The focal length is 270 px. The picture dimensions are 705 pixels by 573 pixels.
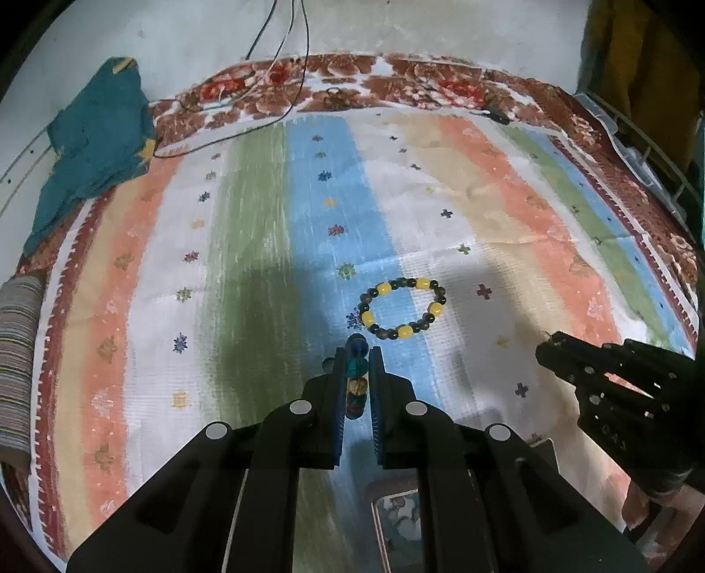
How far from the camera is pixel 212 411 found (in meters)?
0.20

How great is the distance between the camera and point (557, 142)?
54.9 centimetres

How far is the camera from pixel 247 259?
0.966 feet

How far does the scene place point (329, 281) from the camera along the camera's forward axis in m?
0.28

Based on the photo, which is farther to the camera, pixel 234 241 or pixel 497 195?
pixel 497 195

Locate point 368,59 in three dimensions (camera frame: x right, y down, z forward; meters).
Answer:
(0.032, -0.674, 0.575)

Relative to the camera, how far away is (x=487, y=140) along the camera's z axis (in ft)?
1.54

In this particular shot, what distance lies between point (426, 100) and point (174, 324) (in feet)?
2.34

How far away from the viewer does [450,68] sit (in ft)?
2.01

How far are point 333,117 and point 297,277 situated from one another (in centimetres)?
40.4

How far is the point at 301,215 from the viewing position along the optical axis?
33.2 centimetres

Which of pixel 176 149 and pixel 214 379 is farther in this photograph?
pixel 176 149

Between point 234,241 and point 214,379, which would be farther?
point 234,241

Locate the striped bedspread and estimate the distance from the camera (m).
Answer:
(506, 211), 0.348 m

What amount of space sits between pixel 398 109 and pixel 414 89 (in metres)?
0.14

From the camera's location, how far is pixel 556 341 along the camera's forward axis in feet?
0.50

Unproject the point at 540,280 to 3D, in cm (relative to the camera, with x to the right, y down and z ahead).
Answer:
(23.3, -1.2, 28.8)

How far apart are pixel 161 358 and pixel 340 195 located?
0.30 m
